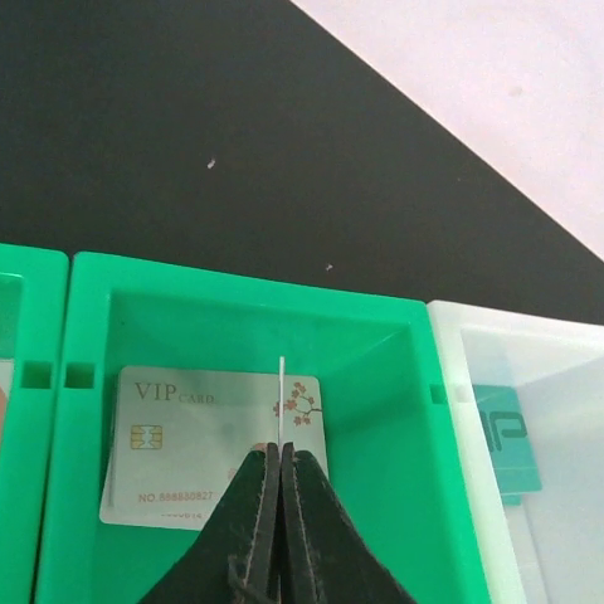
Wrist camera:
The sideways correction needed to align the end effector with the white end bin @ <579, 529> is 14.1 centimeters to the right.
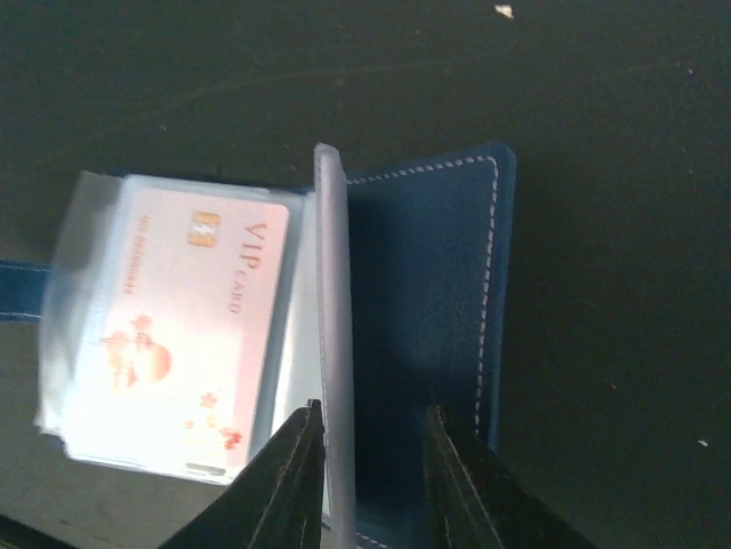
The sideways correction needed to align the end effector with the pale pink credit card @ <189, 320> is 5.9 centimeters to the left.
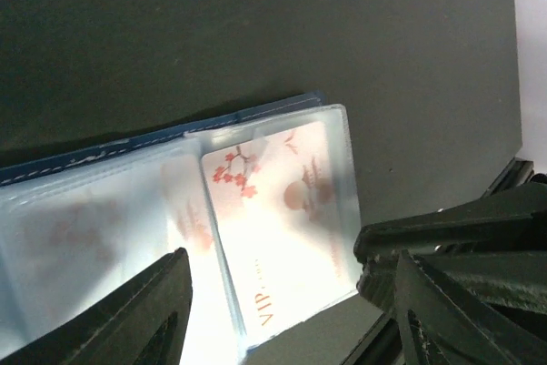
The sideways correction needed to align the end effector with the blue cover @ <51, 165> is 7.0 centimeters to the left.
